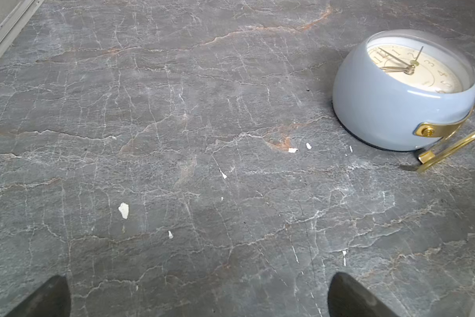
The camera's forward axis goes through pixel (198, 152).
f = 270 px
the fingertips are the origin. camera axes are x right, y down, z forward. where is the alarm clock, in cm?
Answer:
(14.3, -8.9, 8.9)
